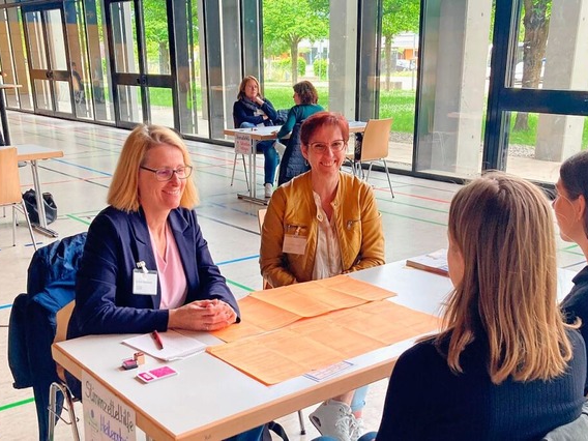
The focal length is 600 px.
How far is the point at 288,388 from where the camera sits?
141cm

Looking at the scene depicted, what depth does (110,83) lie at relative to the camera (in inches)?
541

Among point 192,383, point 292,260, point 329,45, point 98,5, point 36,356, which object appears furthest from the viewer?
point 98,5

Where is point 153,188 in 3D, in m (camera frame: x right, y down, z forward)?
(-0.46, -0.10, 1.99)

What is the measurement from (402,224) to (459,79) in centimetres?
275

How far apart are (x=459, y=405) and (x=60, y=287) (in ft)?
4.73

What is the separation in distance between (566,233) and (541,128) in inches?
218

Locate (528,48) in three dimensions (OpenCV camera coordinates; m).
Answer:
(2.57, -1.89, 6.58)

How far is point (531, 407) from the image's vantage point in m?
1.07

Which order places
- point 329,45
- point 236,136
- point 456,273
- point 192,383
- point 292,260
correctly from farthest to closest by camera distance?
1. point 329,45
2. point 236,136
3. point 292,260
4. point 192,383
5. point 456,273

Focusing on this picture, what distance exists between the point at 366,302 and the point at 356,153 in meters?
4.78

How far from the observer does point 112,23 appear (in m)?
13.0

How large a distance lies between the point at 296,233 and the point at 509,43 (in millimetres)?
5167

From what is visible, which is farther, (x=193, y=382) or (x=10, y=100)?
(x=10, y=100)

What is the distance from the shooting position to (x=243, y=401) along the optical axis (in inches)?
53.1

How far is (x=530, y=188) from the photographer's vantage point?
1163mm

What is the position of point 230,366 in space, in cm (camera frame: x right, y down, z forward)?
(-16, 37, 152)

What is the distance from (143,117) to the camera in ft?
41.8

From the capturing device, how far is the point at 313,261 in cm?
255

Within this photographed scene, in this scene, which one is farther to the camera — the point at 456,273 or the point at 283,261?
the point at 283,261

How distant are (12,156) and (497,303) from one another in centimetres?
431

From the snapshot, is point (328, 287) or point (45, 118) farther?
point (45, 118)

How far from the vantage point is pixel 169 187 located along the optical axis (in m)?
2.00
